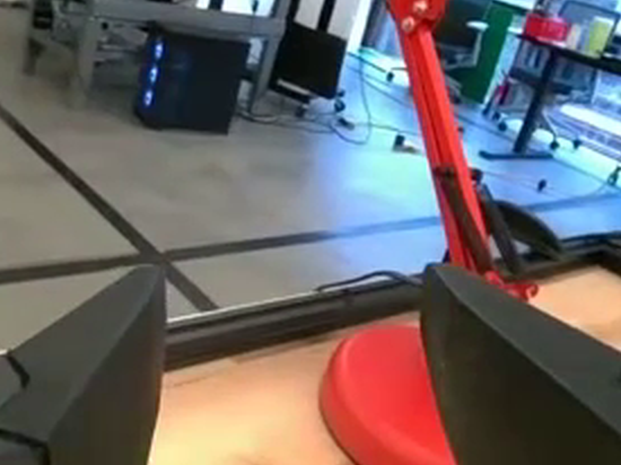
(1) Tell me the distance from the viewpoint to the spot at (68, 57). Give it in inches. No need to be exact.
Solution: 169 in.
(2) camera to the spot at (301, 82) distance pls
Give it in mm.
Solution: 4513 mm.
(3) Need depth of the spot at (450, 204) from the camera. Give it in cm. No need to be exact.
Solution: 44 cm.
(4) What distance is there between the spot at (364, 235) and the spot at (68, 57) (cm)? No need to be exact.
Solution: 235 cm.
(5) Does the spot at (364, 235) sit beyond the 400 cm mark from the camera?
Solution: No.
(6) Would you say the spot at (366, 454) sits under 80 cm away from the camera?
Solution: Yes.
